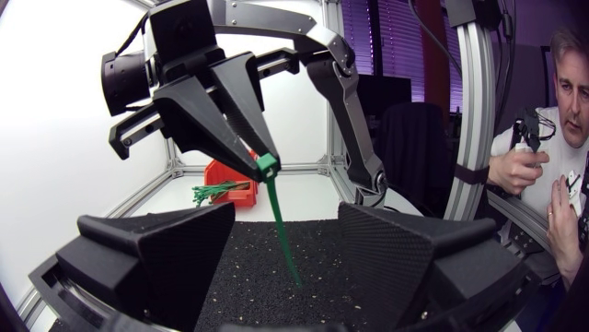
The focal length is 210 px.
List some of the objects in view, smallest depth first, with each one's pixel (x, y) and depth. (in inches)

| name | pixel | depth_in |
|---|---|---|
| red plastic bin | [215, 172] | 25.5 |
| black office chair | [410, 144] | 38.6 |
| black monitor | [375, 94] | 68.1 |

